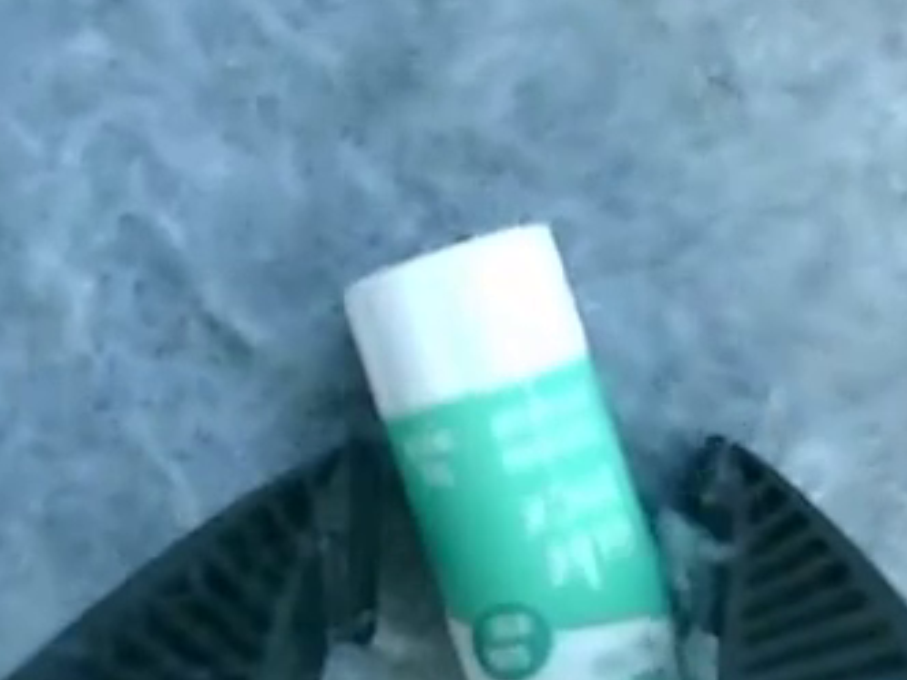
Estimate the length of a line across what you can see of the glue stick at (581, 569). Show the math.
Physical size ≈ 2.1 cm
Opposite edges: (445, 614), (658, 545)
Size in pixels = √((658 − 445)² + (614 − 545)²) = 224 px
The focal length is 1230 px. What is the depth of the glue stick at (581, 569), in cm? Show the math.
Distance from the camera = focal length × physical size ÷ size in pixels = 1230 × 2.1 ÷ 224 = 11.5 cm
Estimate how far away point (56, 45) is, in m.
0.122
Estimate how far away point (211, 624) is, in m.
0.100
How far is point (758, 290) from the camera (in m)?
0.126
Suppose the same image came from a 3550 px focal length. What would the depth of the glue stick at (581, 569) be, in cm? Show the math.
Distance from the camera = focal length × physical size ÷ size in pixels = 3550 × 2.1 ÷ 224 = 33.3 cm
